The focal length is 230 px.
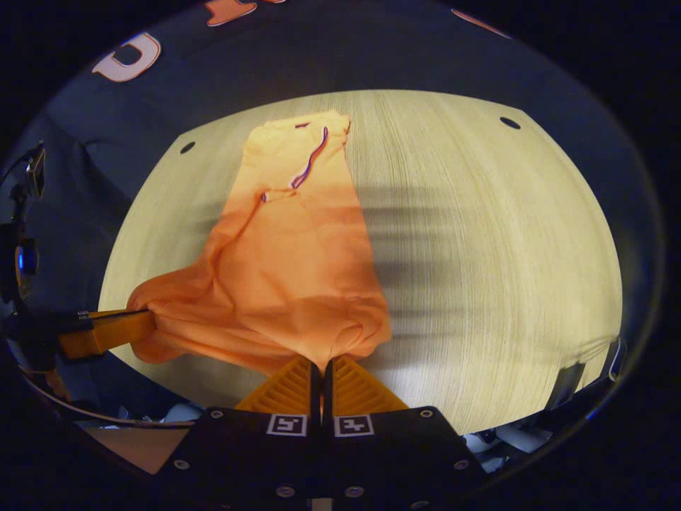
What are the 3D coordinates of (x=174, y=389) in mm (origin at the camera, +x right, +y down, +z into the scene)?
(-230, 216, 202)

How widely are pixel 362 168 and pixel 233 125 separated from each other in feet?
1.353

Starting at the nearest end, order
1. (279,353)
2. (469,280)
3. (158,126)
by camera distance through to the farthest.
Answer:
1. (279,353)
2. (469,280)
3. (158,126)

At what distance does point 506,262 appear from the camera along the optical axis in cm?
22.3

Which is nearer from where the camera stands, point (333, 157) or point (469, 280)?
point (469, 280)

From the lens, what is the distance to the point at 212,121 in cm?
46.4

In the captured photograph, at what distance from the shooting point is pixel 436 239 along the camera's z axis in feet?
0.813

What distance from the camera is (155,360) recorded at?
0.159 m

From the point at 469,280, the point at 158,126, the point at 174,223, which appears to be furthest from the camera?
the point at 158,126

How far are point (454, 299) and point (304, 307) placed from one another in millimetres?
156

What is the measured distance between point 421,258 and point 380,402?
0.183 meters

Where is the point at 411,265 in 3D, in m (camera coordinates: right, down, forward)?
(0.077, 0.012, 0.240)

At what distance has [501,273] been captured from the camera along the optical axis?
219 mm

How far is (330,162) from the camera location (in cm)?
31.8

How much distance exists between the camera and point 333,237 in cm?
25.6

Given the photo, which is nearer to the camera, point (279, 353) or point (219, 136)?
point (279, 353)

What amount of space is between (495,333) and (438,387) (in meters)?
0.090

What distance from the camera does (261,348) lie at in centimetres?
17.9

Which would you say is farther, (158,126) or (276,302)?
(158,126)

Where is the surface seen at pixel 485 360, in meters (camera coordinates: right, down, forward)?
(0.159, 0.124, 0.182)

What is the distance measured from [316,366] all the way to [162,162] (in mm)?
697

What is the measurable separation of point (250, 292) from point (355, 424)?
0.202m

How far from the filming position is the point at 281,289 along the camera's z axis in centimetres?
23.2
